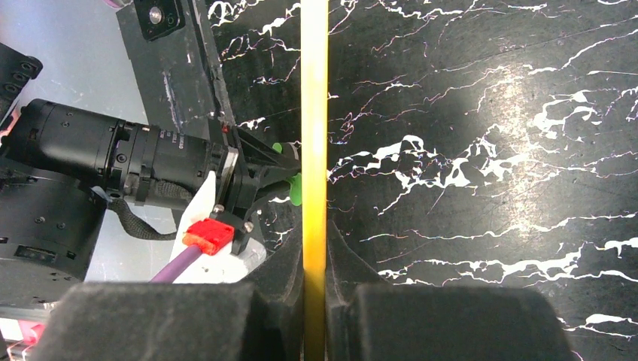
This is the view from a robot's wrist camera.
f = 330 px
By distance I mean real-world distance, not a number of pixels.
distance from pixel (282, 25) to pixel (151, 53):
0.20 m
camera proximity pixel (572, 285) vs pixel (307, 259):
Pixel (307, 259)
pixel (55, 288) distance from pixel (290, 177):
0.19 m
